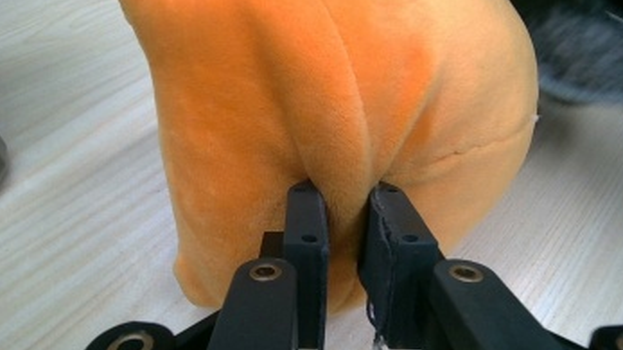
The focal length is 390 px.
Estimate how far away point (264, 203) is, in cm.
9.3
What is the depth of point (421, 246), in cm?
7.1
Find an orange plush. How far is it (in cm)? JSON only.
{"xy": [333, 113], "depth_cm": 7.9}
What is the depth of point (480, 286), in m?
0.06
